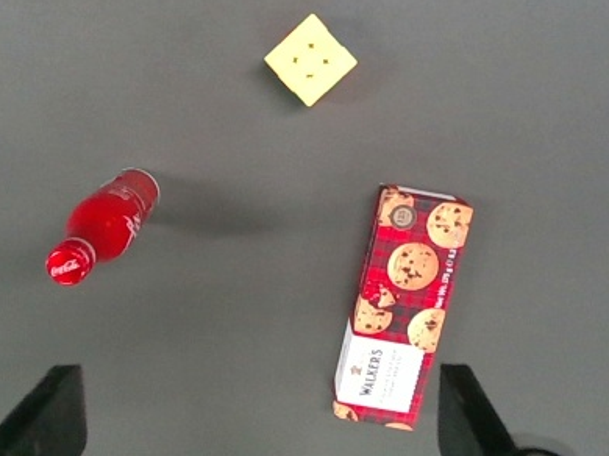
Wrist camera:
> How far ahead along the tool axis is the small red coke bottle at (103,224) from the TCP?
Something like 29.9 centimetres.
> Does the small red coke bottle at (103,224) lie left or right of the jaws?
Easy: left.
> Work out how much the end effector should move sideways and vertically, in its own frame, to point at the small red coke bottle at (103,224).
The gripper should go 13.5 centimetres left and 2.7 centimetres down.
